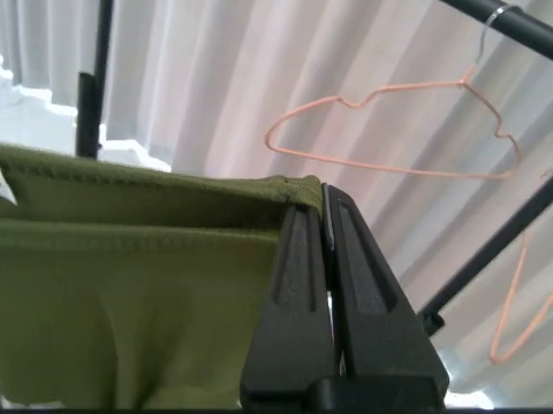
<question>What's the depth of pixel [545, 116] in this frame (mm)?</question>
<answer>916</answer>
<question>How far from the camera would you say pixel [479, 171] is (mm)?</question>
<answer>1045</answer>
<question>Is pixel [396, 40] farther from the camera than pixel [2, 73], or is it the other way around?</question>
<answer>pixel [2, 73]</answer>
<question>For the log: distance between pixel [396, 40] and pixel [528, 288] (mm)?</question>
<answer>860</answer>
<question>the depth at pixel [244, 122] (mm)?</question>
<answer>1418</answer>
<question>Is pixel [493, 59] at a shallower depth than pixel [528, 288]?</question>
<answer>Yes.</answer>
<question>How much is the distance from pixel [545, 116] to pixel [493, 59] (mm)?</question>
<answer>200</answer>
